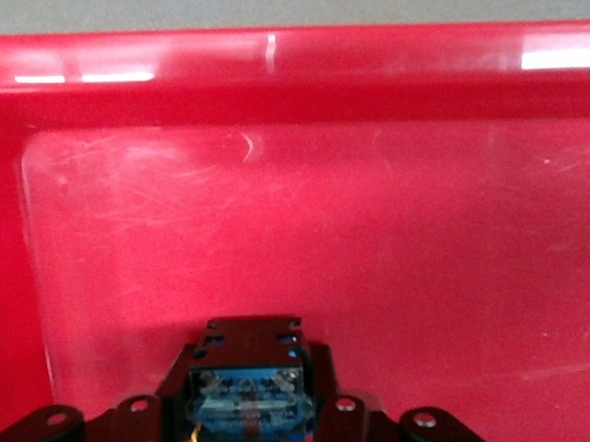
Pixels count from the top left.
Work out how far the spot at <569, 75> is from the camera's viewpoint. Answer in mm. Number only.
111

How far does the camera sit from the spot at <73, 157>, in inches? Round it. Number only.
6

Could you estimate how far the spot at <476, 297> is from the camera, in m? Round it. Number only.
0.16

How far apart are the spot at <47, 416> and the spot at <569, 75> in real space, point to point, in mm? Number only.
153

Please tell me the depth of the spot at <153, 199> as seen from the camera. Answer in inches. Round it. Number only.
6

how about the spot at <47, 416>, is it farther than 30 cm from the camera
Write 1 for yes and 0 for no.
0

